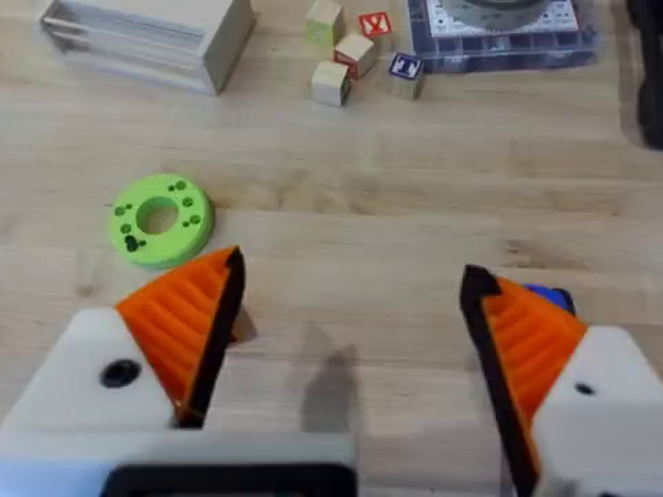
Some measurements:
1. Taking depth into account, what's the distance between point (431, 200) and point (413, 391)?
About 17.3 cm
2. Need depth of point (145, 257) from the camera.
About 43.7 cm
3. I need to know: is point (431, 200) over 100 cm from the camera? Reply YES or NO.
NO
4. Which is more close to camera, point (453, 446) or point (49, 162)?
Point (453, 446)
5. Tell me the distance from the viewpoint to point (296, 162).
About 48.8 cm
